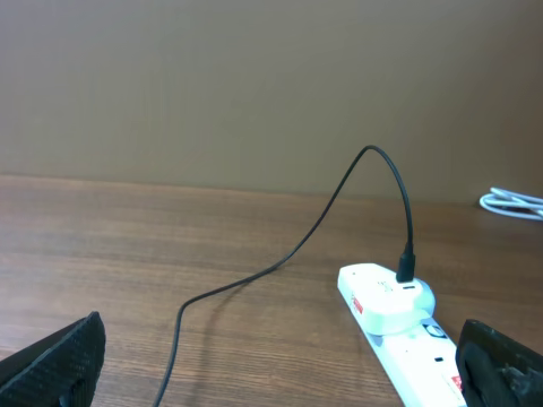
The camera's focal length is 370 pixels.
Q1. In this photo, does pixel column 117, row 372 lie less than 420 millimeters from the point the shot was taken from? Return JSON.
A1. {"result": true}

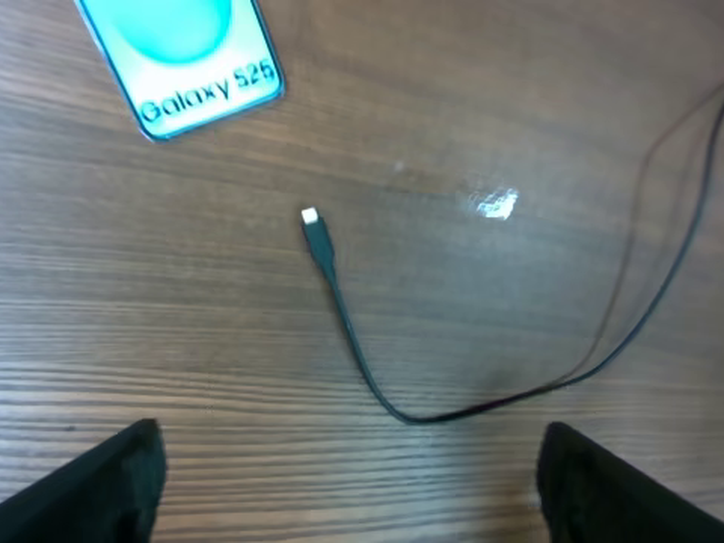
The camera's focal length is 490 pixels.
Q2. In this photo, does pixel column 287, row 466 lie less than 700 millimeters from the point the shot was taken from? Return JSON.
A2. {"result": true}

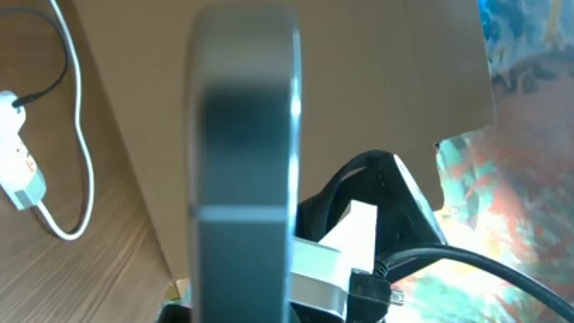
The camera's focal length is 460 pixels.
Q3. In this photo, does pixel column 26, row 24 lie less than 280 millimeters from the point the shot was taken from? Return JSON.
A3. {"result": false}

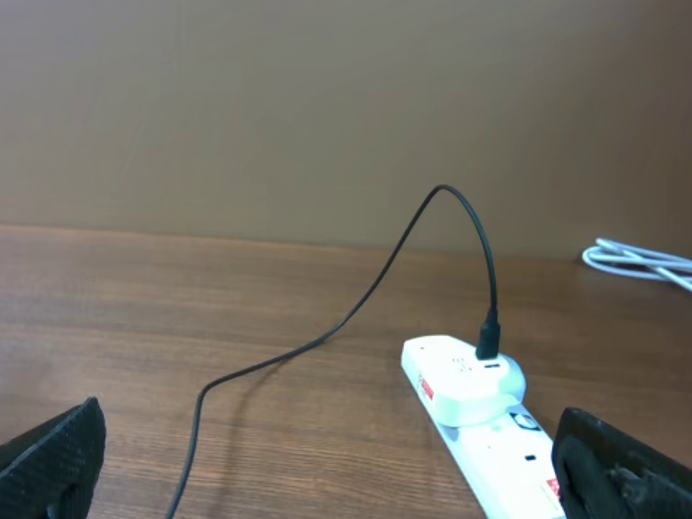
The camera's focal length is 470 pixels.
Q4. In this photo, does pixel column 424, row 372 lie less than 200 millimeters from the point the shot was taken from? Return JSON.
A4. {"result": false}

